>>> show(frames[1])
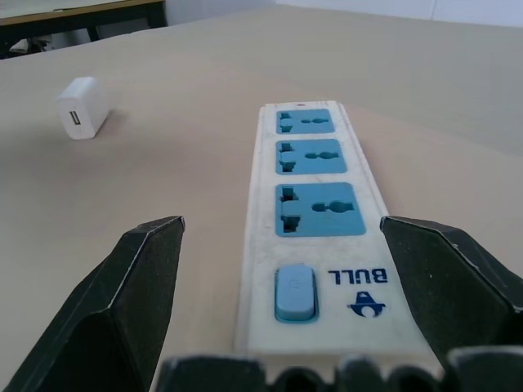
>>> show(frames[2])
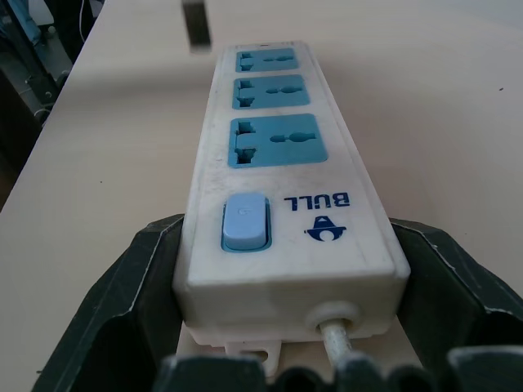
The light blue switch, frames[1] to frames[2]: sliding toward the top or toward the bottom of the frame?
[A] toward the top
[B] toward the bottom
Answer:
[A] toward the top
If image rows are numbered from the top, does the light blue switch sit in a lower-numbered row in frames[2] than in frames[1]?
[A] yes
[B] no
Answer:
[A] yes
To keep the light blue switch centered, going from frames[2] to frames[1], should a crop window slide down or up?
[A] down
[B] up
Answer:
[A] down
